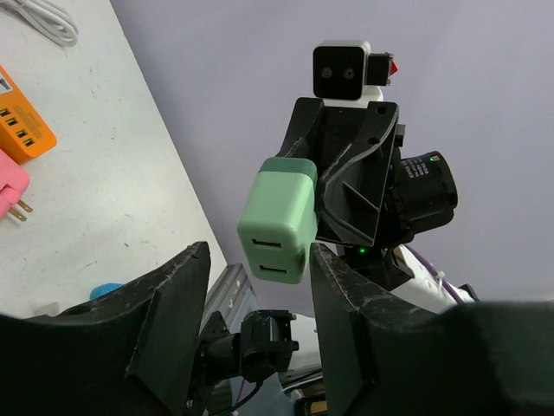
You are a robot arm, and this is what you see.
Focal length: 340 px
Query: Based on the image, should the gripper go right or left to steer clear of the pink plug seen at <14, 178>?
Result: right
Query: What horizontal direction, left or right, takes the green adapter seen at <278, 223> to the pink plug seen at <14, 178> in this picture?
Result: left
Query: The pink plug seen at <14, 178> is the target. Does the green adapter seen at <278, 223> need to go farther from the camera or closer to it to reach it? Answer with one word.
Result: farther
